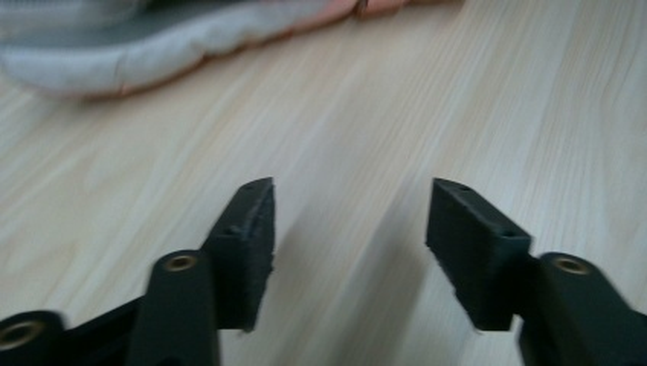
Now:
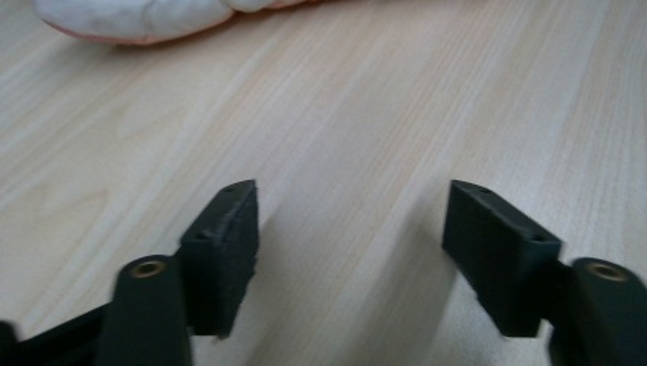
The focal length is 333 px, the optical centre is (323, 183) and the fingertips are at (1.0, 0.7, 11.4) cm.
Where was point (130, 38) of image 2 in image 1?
[106, 90]
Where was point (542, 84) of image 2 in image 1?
[514, 101]
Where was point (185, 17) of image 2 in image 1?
[157, 66]
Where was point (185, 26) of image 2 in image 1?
[158, 74]
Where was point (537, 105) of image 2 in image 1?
[511, 120]
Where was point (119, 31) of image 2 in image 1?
[93, 85]
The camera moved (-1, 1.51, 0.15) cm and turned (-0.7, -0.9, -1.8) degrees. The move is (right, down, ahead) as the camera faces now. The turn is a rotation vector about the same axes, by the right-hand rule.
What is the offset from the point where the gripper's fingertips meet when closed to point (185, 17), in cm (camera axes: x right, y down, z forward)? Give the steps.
Match in image 1: (157, 66)
Lens distortion: small
With the camera's turn undone = (157, 66) rotated by (0.7, 0.9, 1.8) degrees = (167, 57)
Shift in y = 57 − 17 = 40 px
Pixels from centre = 57 − 183 = -126 px
Depth = (focal length × move down − pixels from centre × move ahead) ÷ shift = (333 × 1.51 − (-126) × 0.15) ÷ 40 = (502.83 − (-18.9)) ÷ 40 = 521.73 ÷ 40 = 13.0 cm
Right of the camera = (x − centre x) × depth ÷ focal length = (185 − 323) × 13.0 ÷ 333 = -5.4 cm
Down from the camera = (y − centre y) × depth ÷ focal length = (17 − 183) × 13.0 ÷ 333 = -6.5 cm
Offset = (right, down, depth) − fingertips = (-5.4, -6.5, 13.0) − (1.0, 0.7, 11.4) = (-6.4, -7.2, 1.6) cm
Between the fingers? no
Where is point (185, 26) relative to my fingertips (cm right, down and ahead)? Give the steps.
Match in image 1: (158, 74)
Lens distortion: small
With the camera's turn undone = (158, 74) rotated by (0.7, 0.9, 1.8) degrees = (167, 65)
Shift in y = 65 − 26 = 39 px
Pixels from centre = 65 − 183 = -118 px
Depth = (focal length × move down − pixels from centre × move ahead) ÷ shift = (333 × 1.51 − (-118) × 0.15) ÷ 39 = (502.83 − (-17.7)) ÷ 39 = 520.53 ÷ 39 = 13.3 cm
Right of the camera = (x − centre x) × depth ÷ focal length = (185 − 323) × 13.3 ÷ 333 = -5.5 cm
Down from the camera = (y − centre y) × depth ÷ focal length = (26 − 183) × 13.3 ÷ 333 = -6.3 cm
Offset = (right, down, depth) − fingertips = (-5.5, -6.3, 13.3) − (1.0, 0.7, 11.4) = (-6.5, -7.0, 1.9) cm
Between the fingers? no
